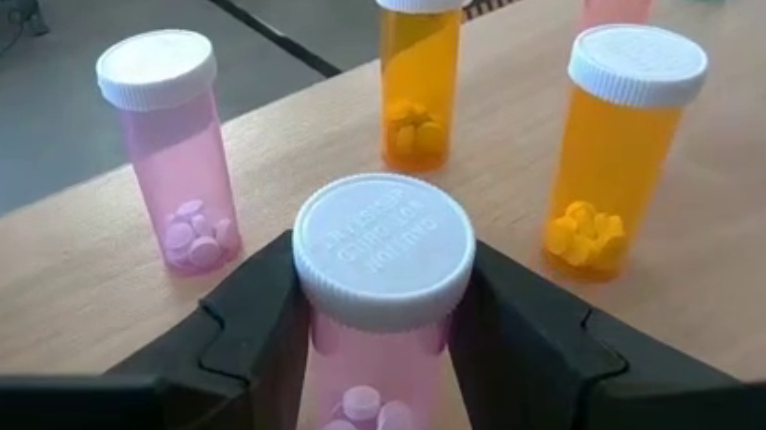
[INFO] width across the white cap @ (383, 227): 0.026 m.
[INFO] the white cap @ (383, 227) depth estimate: 0.089 m.
